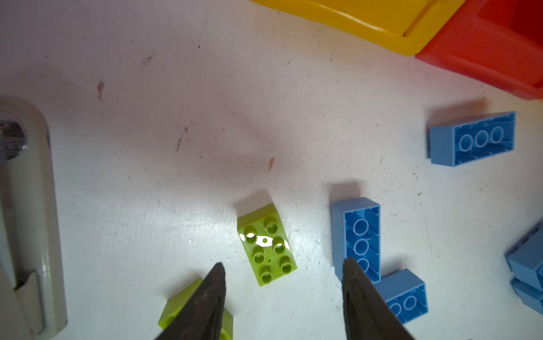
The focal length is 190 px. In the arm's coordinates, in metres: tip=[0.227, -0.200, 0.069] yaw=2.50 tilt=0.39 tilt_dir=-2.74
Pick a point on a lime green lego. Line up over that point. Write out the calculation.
Lime green lego: at (261, 230)
Where the gripper would land: (259, 233)
Gap right in the image ≈ 0.002 m
Gap up in the image ≈ 0.001 m
Image right, in the arm's axes = (cos(yaw), sin(yaw)) = (cos(2.50), sin(2.50)) = (-0.801, 0.598)
Image up, in the arm's axes = (-sin(yaw), cos(yaw)) = (-0.598, -0.801)
Move = gap right × image right + gap up × image up = 0.002 × (-0.801, 0.598) + 0.001 × (-0.598, -0.801) = (-0.002, 0.000) m
Target = tip + move = (0.227, -0.200) + (-0.002, 0.000) = (0.225, -0.200) m
Length of the move = √((-0.002)² + 0.000²) = 0.002 m
Lined up to begin with (within 0.02 m)? 0.002 < 0.02, so yes
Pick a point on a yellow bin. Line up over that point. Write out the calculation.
Yellow bin: at (400, 25)
Where the gripper would land: (259, 233)
Gap right in the image ≈ 0.086 m
Gap up in the image ≈ 0.128 m
Image right, in the arm's axes = (cos(yaw), sin(yaw)) = (cos(2.50), sin(2.50)) = (-0.801, 0.598)
Image up, in the arm's axes = (-sin(yaw), cos(yaw)) = (-0.598, -0.801)
Move = gap right × image right + gap up × image up = 0.086 × (-0.801, 0.598) + 0.128 × (-0.598, -0.801) = (-0.145, -0.051) m
Target = tip + move = (0.227, -0.200) + (-0.145, -0.051) = (0.082, -0.251) m
Length of the move = √((-0.145)² + (-0.051)²) = 0.154 m
Lined up to begin with (within 0.02 m)? 0.154 ≥ 0.02, so no
